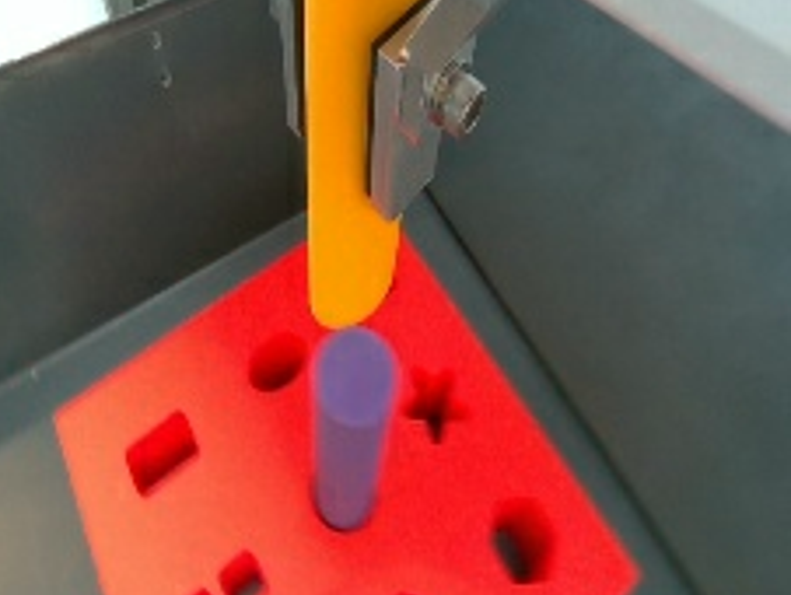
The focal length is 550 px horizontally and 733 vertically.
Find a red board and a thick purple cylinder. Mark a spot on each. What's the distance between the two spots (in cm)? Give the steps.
Red board: at (481, 565), depth ≈ 27.9 cm
Thick purple cylinder: at (355, 372), depth ≈ 21.5 cm
Offset across the image ≈ 10.9 cm
Depth offset = 27.9 - 21.5 = 6.4 cm
Straight-line distance = √(offset across the image² + depth offset²) = √(10.9² + 6.4²) = 12.6 cm
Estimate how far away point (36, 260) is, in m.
0.348
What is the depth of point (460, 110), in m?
0.117
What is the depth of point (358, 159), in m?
0.144
